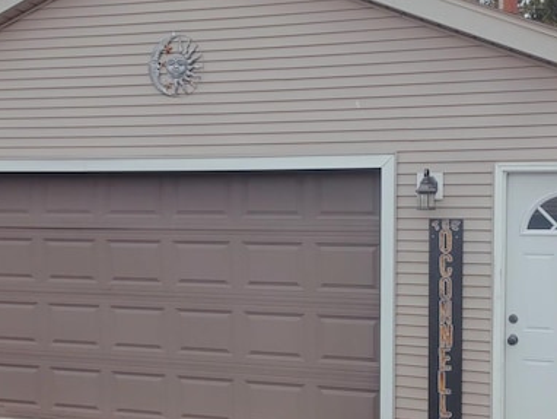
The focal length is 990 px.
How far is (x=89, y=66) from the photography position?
8.01 m

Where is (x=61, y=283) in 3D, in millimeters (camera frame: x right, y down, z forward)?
(-1821, 624, 8268)

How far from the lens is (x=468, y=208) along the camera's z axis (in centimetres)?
694

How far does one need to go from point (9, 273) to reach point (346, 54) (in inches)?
136

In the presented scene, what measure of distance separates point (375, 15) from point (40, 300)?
3.64 meters

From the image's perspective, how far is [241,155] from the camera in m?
7.56

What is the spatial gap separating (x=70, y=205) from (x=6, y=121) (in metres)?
0.88

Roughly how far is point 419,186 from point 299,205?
1.03m

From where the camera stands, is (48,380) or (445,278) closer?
(445,278)

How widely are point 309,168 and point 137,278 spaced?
175 cm

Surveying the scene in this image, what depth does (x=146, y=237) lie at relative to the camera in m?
8.02

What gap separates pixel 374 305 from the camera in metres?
7.34

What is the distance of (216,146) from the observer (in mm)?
7627

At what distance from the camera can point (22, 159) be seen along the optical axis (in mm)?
8192

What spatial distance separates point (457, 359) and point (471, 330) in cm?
23

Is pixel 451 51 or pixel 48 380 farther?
pixel 48 380

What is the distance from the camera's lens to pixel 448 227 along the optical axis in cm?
694

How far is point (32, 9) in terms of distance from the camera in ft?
26.8

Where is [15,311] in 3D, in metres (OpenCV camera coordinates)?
(-2.26, 0.87, 8.42)

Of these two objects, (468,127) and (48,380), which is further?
(48,380)

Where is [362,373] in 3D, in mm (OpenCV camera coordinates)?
(626, 1219, 7368)
